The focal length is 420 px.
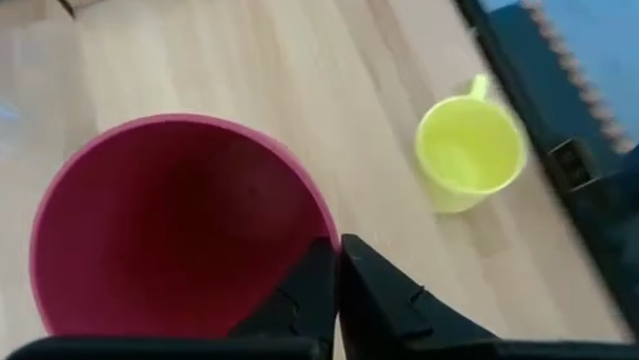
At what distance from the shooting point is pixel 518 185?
43.1 centimetres

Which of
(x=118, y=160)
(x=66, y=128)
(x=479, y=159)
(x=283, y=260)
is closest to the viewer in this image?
(x=118, y=160)

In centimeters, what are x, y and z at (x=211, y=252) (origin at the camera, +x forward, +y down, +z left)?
(16.0, 2.8, 4.2)

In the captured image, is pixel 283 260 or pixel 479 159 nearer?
pixel 283 260

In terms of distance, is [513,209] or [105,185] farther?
[513,209]

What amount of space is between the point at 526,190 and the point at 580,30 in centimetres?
120.0

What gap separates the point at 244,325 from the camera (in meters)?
0.062

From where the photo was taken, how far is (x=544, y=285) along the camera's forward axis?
1.315 feet

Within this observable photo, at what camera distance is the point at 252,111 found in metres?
0.452

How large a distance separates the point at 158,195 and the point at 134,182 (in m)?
0.014

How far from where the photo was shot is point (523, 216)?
0.421 meters

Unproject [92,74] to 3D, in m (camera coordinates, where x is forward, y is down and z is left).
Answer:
(0.469, -0.124, 0.266)

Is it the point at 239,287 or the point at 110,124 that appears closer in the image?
the point at 239,287

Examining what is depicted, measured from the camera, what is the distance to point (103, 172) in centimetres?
11.4

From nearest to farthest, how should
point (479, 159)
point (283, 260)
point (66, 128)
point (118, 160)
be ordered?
point (118, 160), point (283, 260), point (479, 159), point (66, 128)

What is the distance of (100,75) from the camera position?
1.538ft

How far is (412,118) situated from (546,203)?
15.6 centimetres

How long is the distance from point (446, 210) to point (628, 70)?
4.095 feet

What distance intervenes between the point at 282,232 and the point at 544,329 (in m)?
0.339

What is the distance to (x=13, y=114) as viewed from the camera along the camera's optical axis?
45.4 cm

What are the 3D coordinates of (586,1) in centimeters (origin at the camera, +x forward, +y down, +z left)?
(137.6, -56.8, -84.9)

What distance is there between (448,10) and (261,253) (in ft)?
1.418

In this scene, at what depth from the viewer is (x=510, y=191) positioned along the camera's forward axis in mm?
428
